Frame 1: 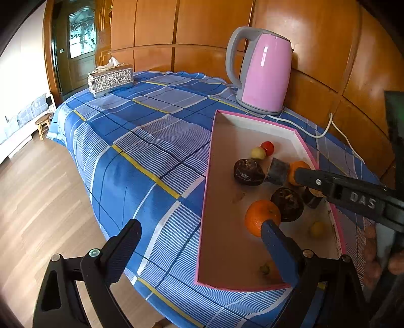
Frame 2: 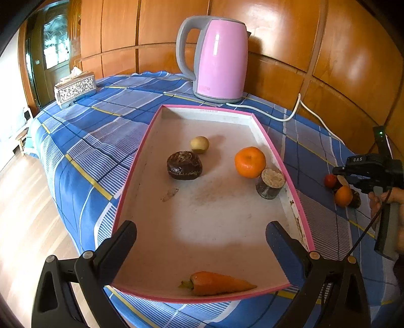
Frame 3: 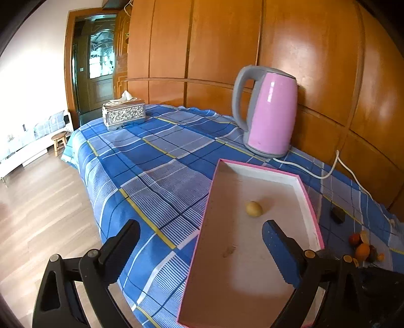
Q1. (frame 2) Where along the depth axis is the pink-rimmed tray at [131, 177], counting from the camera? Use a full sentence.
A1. The pink-rimmed tray at [131, 177] appears at a camera distance of 6.3 inches.

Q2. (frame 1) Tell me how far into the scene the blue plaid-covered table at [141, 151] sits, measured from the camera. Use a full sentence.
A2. Seen from the camera, the blue plaid-covered table at [141, 151] lies at a depth of 9.3 inches.

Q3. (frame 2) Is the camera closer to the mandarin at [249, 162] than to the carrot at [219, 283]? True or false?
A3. False.

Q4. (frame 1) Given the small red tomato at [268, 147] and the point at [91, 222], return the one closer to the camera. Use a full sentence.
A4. Comparing the small red tomato at [268, 147] and the point at [91, 222], the smaller distance from the camera belongs to the small red tomato at [268, 147].

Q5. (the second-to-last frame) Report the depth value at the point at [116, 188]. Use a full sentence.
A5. Seen from the camera, the point at [116, 188] lies at a depth of 6.9 inches.

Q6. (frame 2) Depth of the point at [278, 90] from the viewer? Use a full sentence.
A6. The point at [278, 90] appears at a camera distance of 17.2 inches.

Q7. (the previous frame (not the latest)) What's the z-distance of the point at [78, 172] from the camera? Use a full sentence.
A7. The image puts the point at [78, 172] at a depth of 7.4 inches.

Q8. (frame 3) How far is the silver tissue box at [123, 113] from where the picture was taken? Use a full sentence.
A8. The depth of the silver tissue box at [123, 113] is 20.2 inches.

